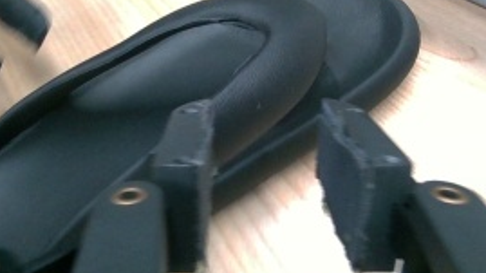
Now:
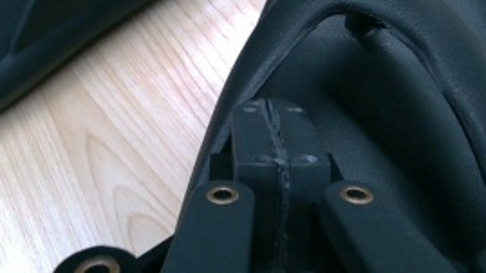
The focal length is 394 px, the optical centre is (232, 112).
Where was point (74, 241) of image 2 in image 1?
out of view
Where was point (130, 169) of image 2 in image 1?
out of view
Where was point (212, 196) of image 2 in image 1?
on the gripper
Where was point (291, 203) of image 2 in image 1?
moved
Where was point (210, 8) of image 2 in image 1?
[259, 241]
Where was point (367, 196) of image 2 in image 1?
on the gripper
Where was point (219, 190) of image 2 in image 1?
on the gripper
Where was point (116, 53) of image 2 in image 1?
out of view
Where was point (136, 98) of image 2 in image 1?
out of view
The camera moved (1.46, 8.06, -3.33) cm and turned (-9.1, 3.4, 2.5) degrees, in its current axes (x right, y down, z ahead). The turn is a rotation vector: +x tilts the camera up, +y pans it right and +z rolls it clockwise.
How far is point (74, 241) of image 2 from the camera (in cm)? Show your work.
In image 1: out of view, so can't triangulate
Depth ≈ 16.3 cm
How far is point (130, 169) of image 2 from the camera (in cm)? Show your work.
In image 1: out of view, so can't triangulate
Depth ≈ 17.2 cm
